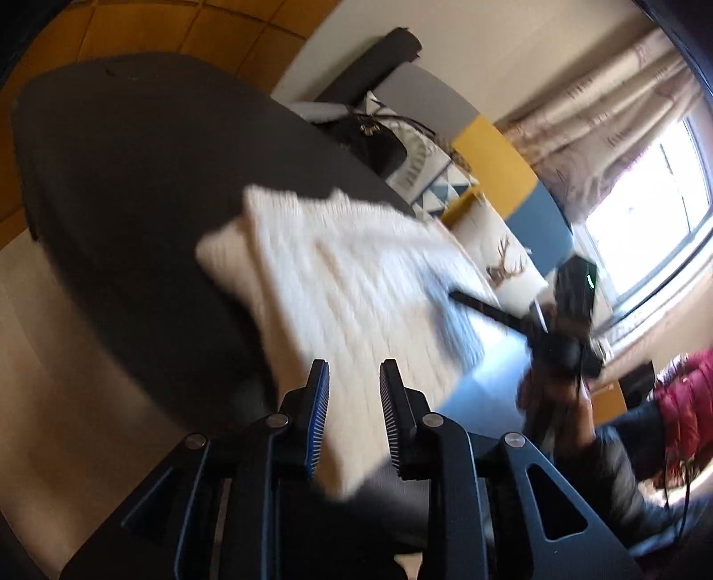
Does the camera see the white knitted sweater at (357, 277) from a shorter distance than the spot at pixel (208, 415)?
Nope

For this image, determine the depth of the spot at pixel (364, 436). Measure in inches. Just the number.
6.2

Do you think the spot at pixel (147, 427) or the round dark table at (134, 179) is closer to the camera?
spot at pixel (147, 427)

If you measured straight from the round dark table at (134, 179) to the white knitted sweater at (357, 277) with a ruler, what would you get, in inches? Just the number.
9.9

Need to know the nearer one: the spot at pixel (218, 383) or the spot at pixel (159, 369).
spot at pixel (159, 369)

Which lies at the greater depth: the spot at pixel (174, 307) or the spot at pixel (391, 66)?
spot at pixel (391, 66)

